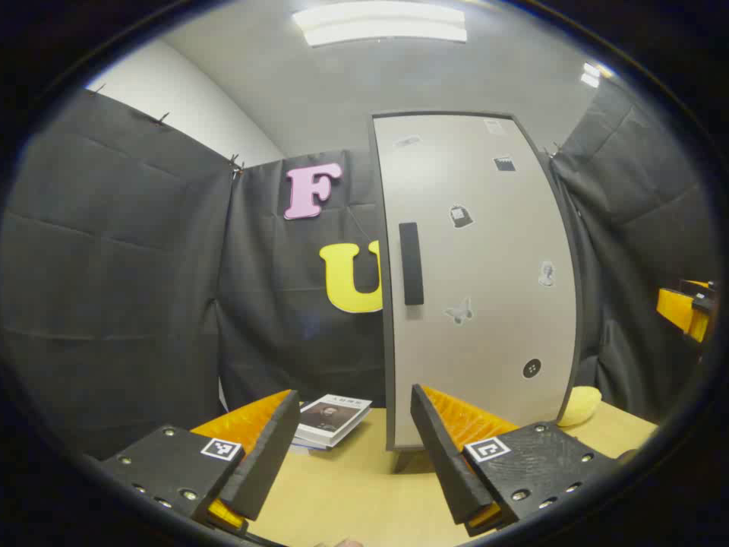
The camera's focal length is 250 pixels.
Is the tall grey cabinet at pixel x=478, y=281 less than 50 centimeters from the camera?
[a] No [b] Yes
[b]

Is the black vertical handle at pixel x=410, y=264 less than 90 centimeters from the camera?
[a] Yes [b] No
[a]

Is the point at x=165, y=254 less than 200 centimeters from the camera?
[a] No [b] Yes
[b]

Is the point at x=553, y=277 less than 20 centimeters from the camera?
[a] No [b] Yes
[a]

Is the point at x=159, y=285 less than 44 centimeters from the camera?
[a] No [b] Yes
[a]

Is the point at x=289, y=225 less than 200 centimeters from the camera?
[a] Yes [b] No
[a]

